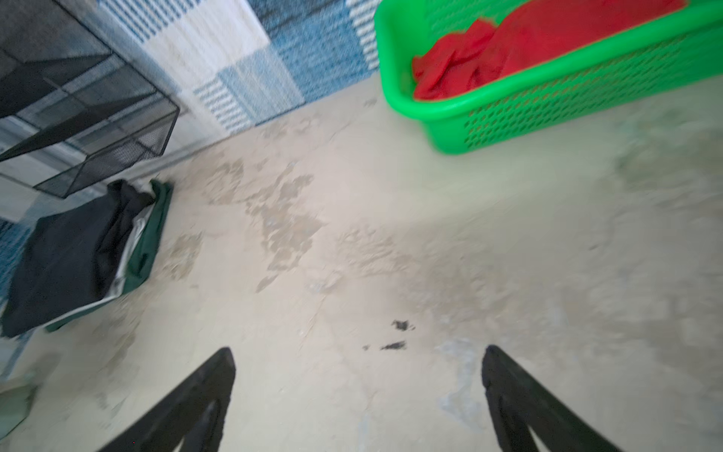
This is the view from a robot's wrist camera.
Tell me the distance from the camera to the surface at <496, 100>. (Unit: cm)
22.1
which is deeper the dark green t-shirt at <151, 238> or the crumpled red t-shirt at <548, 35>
dark green t-shirt
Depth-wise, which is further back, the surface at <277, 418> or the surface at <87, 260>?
surface at <87, 260>
